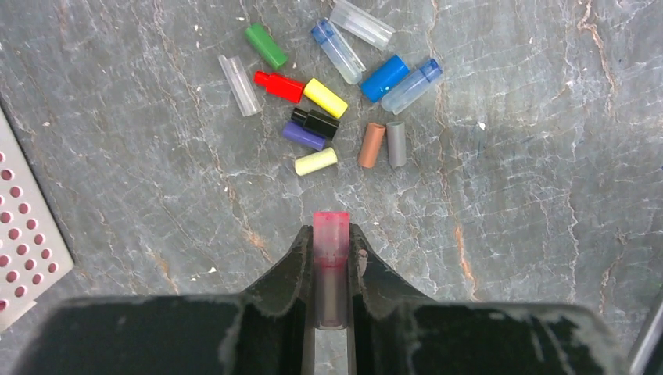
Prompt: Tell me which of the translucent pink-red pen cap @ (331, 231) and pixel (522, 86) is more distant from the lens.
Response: pixel (522, 86)

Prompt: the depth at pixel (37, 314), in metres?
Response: 0.358 metres

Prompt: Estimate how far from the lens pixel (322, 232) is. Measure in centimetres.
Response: 11.3 centimetres

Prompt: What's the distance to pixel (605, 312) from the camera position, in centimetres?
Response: 28.3 centimetres

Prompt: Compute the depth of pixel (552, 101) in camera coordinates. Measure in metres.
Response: 0.223 metres

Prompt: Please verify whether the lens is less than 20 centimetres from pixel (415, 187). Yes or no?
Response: no

